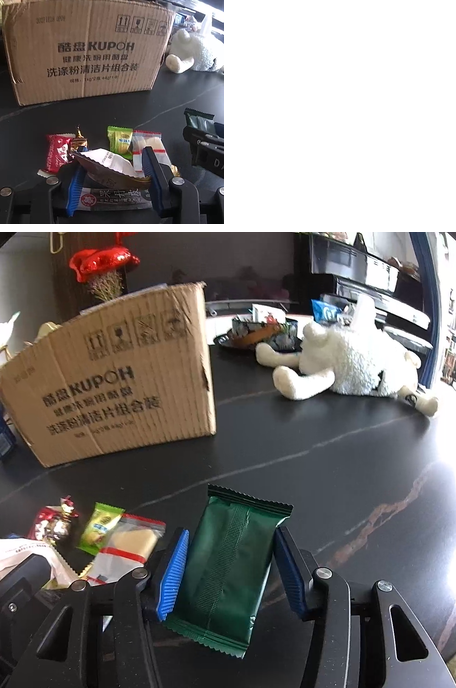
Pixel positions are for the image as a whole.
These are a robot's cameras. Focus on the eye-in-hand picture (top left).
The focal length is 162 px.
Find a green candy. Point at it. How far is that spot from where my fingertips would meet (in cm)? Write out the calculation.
Where the fingertips would meet: at (114, 152), depth ≈ 13.1 cm
Green candy: at (120, 141), depth ≈ 18.7 cm
Forward = object depth − fingertip depth = 18.7 − 13.1 = 5.6 cm
Right of the fingertips ≈ 0.7 cm
Down from the fingertips ≈ 0.2 cm
Total distance = √(forward² + right² + down²) = √(5.6² + 0.7² + 0.2²) = 5.6 cm
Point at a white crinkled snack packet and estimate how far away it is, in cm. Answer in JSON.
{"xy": [114, 159], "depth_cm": 10.4}
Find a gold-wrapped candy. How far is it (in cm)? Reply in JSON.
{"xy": [79, 138], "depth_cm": 18.0}
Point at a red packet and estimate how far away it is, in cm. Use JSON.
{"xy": [58, 152], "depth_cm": 15.7}
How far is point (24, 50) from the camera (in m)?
0.163
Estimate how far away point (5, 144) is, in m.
0.166
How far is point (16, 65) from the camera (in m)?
0.171
